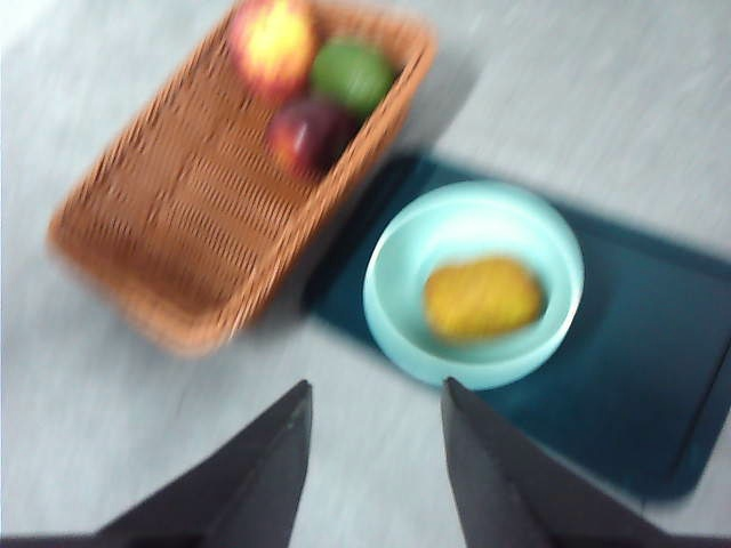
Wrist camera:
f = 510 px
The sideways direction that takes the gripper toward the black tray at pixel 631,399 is right.
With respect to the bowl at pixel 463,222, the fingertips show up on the left side of the frame.
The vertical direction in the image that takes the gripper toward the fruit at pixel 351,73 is up.
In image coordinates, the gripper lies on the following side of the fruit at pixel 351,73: right.
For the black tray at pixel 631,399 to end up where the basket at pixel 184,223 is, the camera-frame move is 30.4 centimetres to the left, 11.4 centimetres up and 12.0 centimetres forward.
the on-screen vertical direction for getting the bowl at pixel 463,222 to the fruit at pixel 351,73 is up
